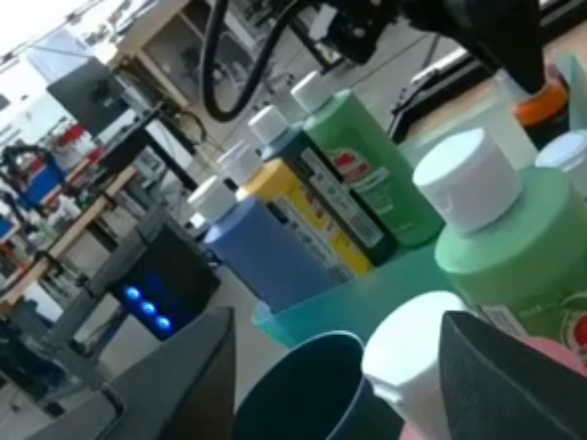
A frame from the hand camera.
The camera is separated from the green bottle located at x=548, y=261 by 18.7 cm.
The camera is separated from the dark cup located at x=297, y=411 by 30.4 cm.
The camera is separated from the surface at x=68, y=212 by 322.9 cm.
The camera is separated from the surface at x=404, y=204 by 52.5 cm.
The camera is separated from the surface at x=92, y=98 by 348.7 cm.
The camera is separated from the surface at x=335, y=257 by 48.3 cm.
